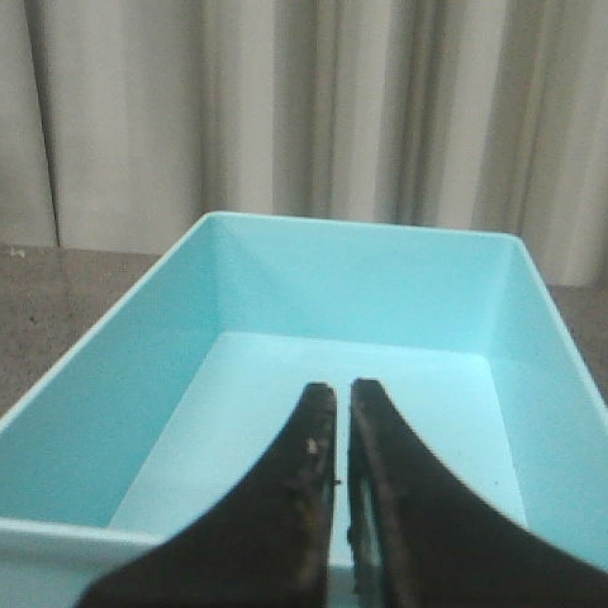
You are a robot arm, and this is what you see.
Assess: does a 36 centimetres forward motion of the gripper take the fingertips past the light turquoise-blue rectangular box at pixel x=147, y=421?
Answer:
yep
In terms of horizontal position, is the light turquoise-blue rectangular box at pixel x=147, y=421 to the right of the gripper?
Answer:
nope
